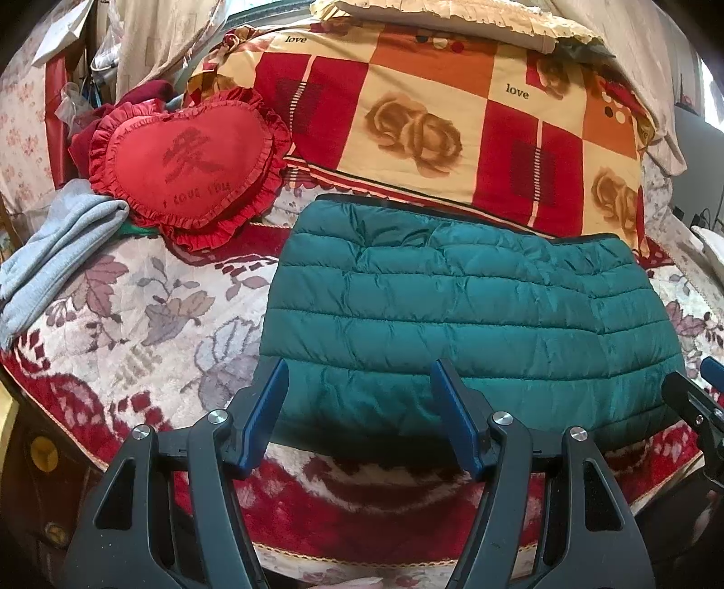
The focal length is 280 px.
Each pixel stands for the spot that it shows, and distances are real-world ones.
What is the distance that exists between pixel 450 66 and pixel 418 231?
47.8 cm

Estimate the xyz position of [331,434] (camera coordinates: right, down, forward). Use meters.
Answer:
(-0.018, 0.091, 0.168)

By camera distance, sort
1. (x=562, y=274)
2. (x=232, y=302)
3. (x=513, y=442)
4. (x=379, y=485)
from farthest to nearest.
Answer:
(x=232, y=302) > (x=562, y=274) > (x=379, y=485) > (x=513, y=442)

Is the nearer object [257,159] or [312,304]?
[312,304]

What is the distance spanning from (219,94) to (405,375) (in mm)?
707

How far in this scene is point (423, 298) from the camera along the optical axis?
8.01 inches

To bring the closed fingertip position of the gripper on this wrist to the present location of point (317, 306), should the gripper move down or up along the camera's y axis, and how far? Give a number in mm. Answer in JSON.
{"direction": "up", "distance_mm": 27}

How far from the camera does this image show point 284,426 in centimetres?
17.6

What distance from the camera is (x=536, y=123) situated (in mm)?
435

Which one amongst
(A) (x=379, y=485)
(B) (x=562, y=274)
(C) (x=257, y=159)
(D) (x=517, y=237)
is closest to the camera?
(A) (x=379, y=485)

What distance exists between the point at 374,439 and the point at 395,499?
0.228 ft

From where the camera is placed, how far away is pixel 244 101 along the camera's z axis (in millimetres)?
490

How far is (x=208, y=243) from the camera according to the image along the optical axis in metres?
0.48

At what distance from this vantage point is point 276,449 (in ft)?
0.67

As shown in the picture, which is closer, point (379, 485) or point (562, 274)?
point (379, 485)

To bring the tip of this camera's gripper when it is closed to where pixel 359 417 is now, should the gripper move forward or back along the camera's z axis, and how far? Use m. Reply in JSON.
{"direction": "forward", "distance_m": 0.035}

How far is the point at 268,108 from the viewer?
50.0 centimetres

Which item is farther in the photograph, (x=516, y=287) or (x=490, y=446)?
(x=516, y=287)

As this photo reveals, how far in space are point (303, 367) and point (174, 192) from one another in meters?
0.44

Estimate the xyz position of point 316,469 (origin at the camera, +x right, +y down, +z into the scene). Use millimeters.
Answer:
(-34, 141, 196)

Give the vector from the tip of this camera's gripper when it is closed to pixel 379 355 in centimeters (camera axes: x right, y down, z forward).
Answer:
(1.4, 0.4, 5.5)

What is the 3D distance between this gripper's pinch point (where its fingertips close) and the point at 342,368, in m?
0.06

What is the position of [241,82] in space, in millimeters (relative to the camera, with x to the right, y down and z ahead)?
(-277, -510, 474)

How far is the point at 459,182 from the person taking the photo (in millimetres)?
484

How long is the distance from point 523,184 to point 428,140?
0.714 ft

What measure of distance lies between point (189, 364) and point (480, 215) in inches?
21.02

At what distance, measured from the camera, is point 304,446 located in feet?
0.58
